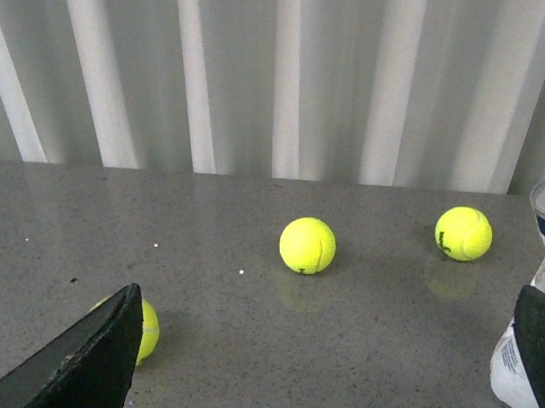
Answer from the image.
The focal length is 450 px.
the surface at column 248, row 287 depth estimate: 0.527 m
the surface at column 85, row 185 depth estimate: 0.725 m
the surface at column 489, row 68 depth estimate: 0.652 m
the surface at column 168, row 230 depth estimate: 0.622 m
